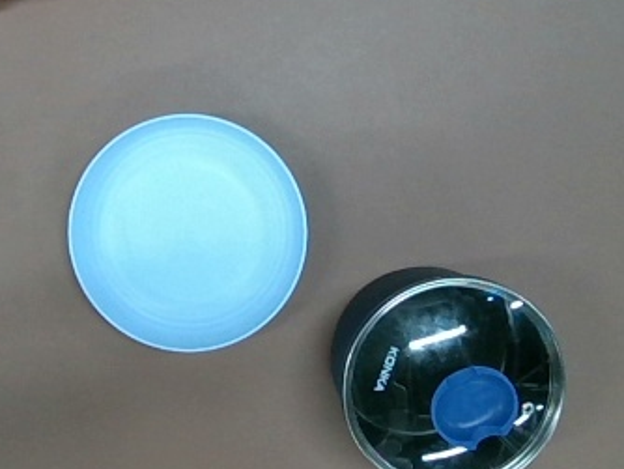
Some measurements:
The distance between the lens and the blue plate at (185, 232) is 617 mm.
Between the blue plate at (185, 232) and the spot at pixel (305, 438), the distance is 214 mm.
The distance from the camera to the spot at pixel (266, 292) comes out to 624 mm.
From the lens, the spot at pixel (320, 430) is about 653 mm away.
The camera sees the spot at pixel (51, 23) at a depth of 587 mm.
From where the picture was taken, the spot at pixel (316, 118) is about 626 mm away.
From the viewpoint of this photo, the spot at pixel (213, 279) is 623 mm away.
